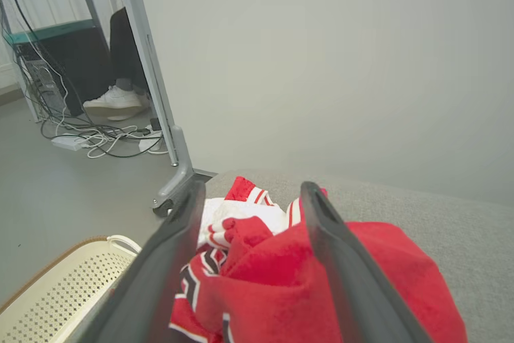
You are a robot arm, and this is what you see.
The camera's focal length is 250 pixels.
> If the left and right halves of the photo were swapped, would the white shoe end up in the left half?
no
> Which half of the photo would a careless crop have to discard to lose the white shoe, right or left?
left
